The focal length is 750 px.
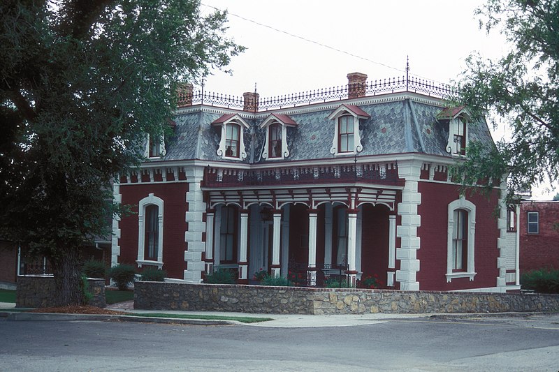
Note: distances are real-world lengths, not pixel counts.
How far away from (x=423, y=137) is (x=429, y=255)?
443 centimetres

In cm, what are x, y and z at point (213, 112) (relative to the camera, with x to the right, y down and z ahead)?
(-297, -330, 3356)

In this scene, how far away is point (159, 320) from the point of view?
65.4ft

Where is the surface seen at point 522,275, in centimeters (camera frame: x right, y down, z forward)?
(1214, 447, 3731)

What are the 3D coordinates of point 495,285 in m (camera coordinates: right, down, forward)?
(9.09, 4.20, 31.38)

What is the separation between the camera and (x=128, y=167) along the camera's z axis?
22234 mm

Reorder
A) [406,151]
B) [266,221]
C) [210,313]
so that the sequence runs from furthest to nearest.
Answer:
[266,221]
[406,151]
[210,313]

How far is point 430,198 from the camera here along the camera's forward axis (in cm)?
2809

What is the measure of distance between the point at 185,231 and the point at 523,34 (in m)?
15.8

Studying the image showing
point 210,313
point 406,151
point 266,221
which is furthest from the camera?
point 266,221

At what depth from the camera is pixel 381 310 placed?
2325cm

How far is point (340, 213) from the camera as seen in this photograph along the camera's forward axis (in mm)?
30203

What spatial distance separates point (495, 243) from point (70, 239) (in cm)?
1808

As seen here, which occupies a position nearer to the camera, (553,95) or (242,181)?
(553,95)

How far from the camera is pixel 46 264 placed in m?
40.9

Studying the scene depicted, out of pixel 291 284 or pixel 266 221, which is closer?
pixel 291 284

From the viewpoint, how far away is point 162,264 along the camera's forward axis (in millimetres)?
33125

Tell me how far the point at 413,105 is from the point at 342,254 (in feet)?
21.4

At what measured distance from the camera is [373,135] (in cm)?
2920

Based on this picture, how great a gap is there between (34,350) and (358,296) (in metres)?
11.5

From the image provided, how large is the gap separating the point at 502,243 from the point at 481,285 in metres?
2.22

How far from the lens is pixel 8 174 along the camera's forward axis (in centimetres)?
2103

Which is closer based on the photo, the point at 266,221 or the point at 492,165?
the point at 492,165
